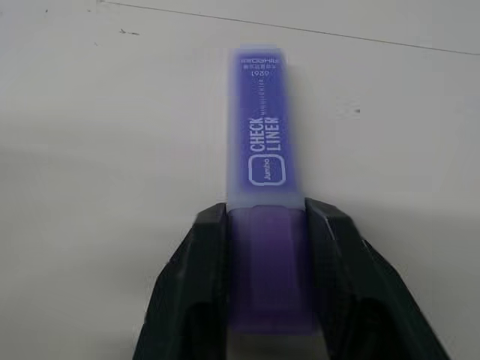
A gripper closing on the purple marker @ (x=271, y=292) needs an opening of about 2.1cm.
